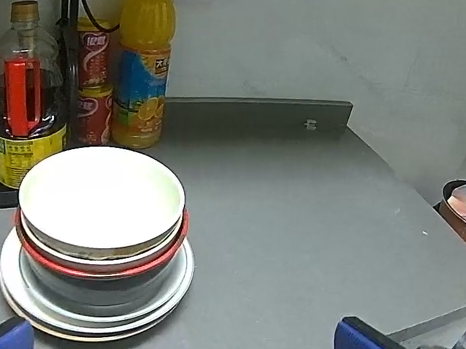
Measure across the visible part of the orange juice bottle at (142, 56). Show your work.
True size ≈ 7.2 cm
Opposite edges: (120, 55), (169, 59)
Apparent size = sqrt((169 - 120)^2 + (59 - 55)^2) = 49 px
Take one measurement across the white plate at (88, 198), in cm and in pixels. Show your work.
True size ≈ 15.1 cm
Opposite edges: (19, 206), (184, 197)
Apparent size = sqrt((184 - 19)^2 + (206 - 197)^2) = 165 px
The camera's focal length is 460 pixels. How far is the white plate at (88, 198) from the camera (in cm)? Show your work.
Distance = focal length * true size / apparent size = 460 * 15.1 / 165 = 42.1 cm
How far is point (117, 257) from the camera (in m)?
0.379
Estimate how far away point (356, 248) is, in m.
0.607
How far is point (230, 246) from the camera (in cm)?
57.7
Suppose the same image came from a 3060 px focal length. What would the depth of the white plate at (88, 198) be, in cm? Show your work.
Distance = focal length * true size / apparent size = 3060 * 15.1 / 165 = 280.0 cm
